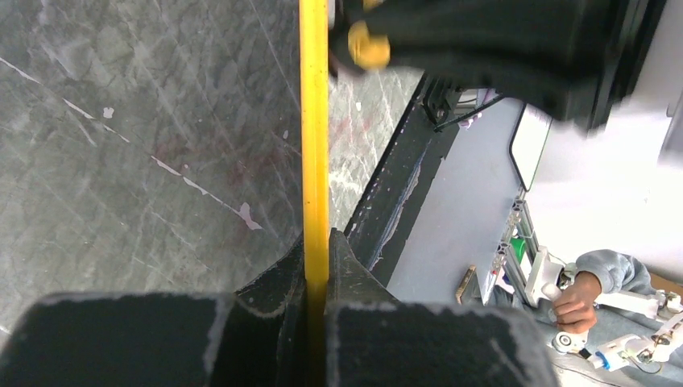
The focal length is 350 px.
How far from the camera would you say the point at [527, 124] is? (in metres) 0.821
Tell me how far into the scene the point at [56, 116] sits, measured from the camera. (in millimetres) 203
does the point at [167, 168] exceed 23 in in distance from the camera nope
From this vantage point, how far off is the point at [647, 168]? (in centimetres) 112.7
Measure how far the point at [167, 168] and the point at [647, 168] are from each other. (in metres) 1.432
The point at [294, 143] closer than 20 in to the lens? yep
